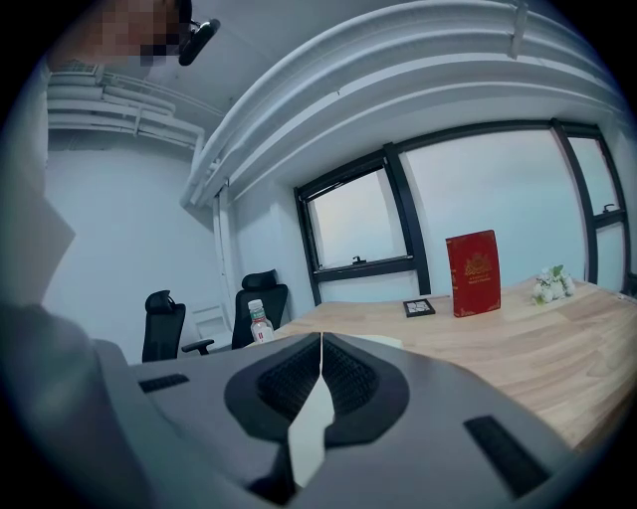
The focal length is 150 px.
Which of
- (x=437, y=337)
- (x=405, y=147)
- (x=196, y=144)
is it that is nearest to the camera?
(x=437, y=337)

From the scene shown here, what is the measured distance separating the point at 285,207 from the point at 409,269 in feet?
3.599

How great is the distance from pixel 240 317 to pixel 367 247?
46.30 inches

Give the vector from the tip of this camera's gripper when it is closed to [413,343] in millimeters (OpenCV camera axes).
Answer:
(267, 191, 236)

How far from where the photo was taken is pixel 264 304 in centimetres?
108.3

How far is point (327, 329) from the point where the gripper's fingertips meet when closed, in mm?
523

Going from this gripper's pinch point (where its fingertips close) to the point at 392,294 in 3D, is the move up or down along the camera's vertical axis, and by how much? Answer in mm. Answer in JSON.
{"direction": "down", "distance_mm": 238}

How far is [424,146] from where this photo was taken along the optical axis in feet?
2.709

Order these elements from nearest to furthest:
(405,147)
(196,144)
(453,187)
(453,187), (405,147), (196,144)

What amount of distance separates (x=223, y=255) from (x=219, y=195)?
0.640 m

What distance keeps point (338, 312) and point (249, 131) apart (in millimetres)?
1314

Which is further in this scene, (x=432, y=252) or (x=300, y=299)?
(x=300, y=299)

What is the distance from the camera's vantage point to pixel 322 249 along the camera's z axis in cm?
136.3

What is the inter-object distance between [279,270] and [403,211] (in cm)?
104.4

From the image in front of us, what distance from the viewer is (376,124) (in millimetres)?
729

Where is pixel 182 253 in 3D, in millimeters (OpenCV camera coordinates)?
(-1513, -31, 1312)

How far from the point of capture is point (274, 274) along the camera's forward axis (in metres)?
1.185

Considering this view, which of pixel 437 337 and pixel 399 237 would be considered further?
pixel 399 237

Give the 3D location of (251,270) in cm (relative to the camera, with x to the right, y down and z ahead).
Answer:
(-69.3, 15.3, 142.9)

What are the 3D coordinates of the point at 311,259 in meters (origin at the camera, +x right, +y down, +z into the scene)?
(-0.082, 0.038, 1.353)

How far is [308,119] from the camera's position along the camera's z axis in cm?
83.3

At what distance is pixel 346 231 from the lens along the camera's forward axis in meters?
1.226

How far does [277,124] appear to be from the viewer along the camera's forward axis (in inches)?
30.96

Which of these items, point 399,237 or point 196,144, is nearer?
point 399,237

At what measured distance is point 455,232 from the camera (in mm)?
789

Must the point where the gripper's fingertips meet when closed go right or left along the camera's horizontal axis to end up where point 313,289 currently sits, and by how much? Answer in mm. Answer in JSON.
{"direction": "left", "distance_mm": 57}

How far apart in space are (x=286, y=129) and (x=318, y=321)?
1.306m
